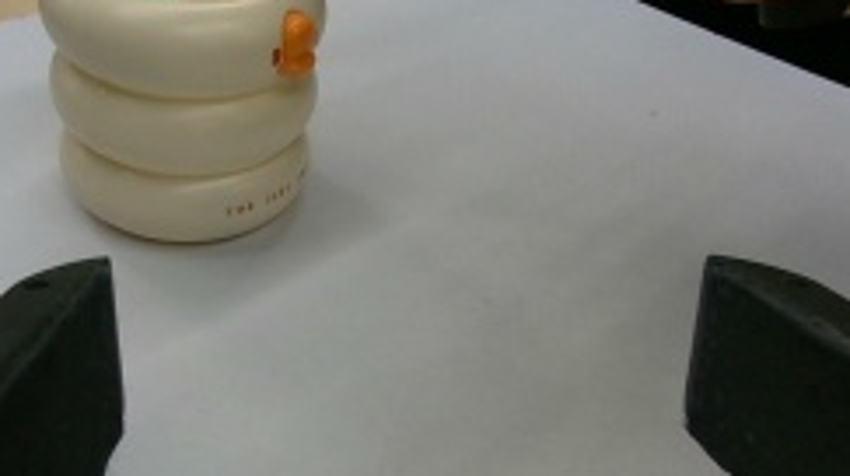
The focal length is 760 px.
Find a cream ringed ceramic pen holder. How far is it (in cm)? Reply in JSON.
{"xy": [183, 71], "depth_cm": 24.7}
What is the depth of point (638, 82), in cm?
46.9
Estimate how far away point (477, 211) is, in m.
0.345
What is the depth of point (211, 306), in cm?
28.0
